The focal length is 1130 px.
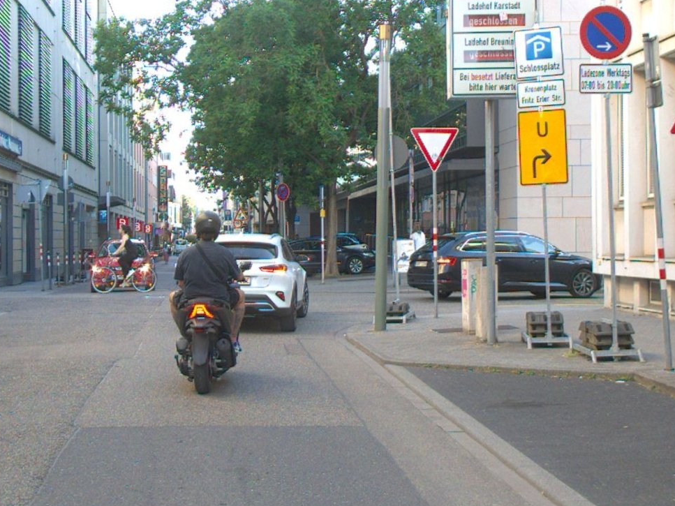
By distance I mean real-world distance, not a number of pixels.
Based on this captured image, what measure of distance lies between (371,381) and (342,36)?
2713 centimetres

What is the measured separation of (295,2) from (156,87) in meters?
5.87

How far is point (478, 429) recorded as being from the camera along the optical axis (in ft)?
29.7

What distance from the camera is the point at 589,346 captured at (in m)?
13.0

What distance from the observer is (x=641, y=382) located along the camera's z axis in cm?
1133

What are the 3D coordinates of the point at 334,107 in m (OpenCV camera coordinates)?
(-0.12, -4.74, 38.42)

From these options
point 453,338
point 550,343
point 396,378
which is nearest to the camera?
point 396,378

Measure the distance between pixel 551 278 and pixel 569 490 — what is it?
63.4ft

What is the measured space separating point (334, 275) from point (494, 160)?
710 cm

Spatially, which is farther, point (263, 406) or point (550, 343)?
point (550, 343)

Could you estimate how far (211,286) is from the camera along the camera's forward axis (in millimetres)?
11069

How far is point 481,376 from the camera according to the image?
39.9 feet

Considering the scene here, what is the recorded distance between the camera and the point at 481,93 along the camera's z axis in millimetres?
14226

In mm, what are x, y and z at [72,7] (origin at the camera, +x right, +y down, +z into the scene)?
(-13404, -11834, 56033)

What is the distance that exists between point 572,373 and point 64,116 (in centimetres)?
4438

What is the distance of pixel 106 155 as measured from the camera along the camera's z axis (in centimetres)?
7523

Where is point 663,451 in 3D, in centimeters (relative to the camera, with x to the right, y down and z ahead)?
(226, 132, 802)

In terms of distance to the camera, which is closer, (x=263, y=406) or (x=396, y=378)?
(x=263, y=406)

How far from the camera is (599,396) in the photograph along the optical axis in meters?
10.6

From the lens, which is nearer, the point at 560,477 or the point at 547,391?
the point at 560,477

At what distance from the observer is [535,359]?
44.1 feet

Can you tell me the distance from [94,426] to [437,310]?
1377cm

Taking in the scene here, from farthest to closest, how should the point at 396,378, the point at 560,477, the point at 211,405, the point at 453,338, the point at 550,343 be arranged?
1. the point at 453,338
2. the point at 550,343
3. the point at 396,378
4. the point at 211,405
5. the point at 560,477
